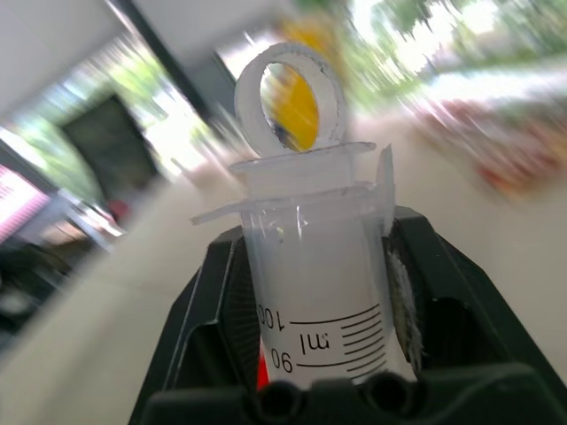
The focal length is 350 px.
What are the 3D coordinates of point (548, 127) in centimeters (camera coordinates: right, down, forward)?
(25.5, -8.0, 32.5)

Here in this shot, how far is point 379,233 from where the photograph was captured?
83mm

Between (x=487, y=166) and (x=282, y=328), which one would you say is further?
(x=487, y=166)

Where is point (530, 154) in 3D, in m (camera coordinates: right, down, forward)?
(0.228, -0.052, 0.312)

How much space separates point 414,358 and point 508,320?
0.73 inches

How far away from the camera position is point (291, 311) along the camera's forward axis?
8.2cm

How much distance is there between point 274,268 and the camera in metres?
0.081

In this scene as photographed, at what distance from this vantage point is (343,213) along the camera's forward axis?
0.078 meters

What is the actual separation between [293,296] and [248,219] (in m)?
0.021

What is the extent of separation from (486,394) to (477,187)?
1.002 ft

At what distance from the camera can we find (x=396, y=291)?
0.266 feet

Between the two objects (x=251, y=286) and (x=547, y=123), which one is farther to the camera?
(x=547, y=123)

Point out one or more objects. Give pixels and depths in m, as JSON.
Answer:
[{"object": "syringe barrel", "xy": [322, 301], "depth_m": 0.080}]

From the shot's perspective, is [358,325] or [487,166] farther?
[487,166]

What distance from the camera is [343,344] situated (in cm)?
8.1

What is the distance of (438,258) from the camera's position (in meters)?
0.068

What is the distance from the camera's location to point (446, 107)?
0.397 m
